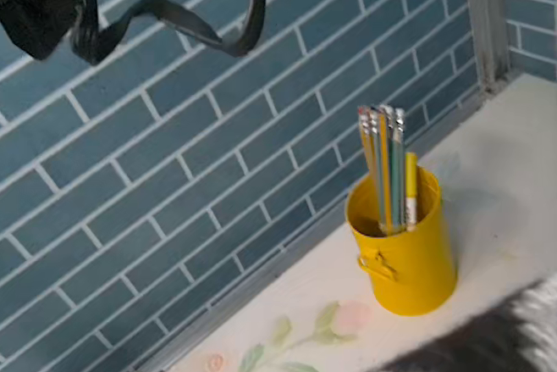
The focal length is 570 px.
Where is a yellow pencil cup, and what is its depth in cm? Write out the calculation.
Pixel: (406, 261)
Endpoints: (359, 252), (447, 235)
Span in the image = √((447 - 359)² + (252 - 235)²) = 90 px
True span ≈ 8.8 cm
Distance from the camera = focal length · true span / span in the image = 570 · 8.8 / 90 = 55.7 cm
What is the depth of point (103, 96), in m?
0.578
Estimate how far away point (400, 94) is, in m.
0.766
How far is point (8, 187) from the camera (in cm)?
57.0
